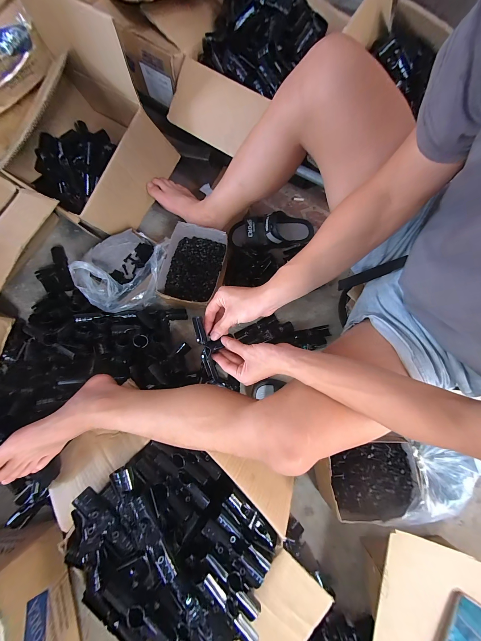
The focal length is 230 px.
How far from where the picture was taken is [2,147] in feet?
2.180

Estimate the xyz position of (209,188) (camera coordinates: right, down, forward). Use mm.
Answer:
(-100, -426, 724)

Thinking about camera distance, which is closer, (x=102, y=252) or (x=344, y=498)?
(x=344, y=498)

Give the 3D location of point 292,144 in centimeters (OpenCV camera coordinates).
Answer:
(9.3, -31.4, 40.2)

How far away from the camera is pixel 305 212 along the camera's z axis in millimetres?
721

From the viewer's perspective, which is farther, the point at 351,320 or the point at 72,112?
the point at 72,112

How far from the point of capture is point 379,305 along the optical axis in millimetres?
435

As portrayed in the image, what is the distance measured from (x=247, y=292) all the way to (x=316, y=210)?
51.3 cm

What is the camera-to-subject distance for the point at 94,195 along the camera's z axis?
1.841 ft

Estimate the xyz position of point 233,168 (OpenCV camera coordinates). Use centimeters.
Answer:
(-1.5, -33.6, 49.7)

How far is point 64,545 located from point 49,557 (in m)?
0.099

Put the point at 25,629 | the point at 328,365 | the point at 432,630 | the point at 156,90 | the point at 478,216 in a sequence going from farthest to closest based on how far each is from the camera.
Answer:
the point at 156,90
the point at 432,630
the point at 25,629
the point at 328,365
the point at 478,216

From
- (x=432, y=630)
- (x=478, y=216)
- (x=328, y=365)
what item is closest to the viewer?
(x=478, y=216)

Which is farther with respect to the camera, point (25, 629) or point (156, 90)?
point (156, 90)

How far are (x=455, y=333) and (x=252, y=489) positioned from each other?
17.45 inches

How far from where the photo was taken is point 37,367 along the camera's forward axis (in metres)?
0.521

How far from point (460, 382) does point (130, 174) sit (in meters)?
0.851

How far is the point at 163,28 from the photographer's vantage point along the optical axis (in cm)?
56.7

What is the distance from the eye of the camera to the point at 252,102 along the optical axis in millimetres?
529

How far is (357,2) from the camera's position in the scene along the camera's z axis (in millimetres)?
887

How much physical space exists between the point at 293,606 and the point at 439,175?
2.355ft

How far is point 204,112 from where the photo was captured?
0.560m

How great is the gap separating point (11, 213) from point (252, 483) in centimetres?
84.7
